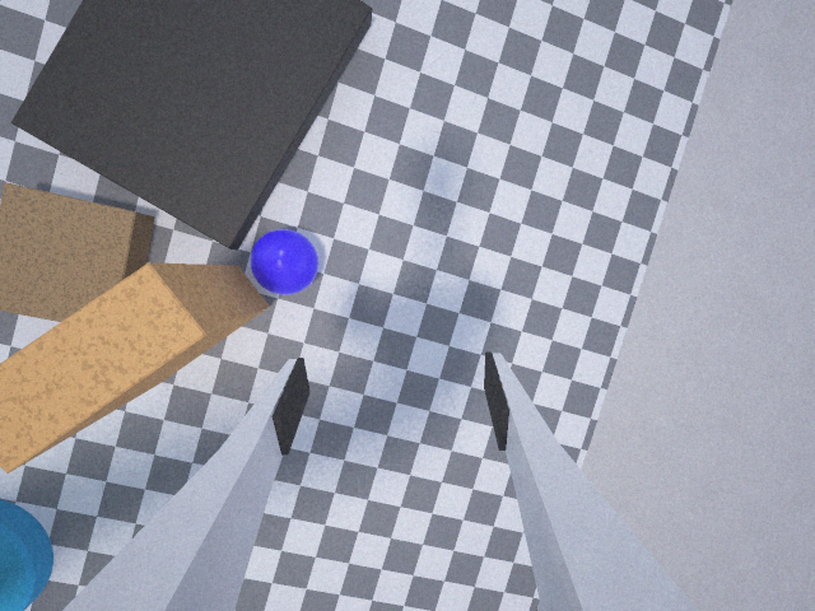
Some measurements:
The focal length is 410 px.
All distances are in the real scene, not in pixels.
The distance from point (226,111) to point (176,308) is 0.16m.
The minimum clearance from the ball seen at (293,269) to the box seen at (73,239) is 0.07m.
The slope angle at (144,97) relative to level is 0°.
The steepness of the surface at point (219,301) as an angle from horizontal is 90°.
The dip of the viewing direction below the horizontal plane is 81°.
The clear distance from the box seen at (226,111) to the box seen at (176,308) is 0.01m.
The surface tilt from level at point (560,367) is 0°.
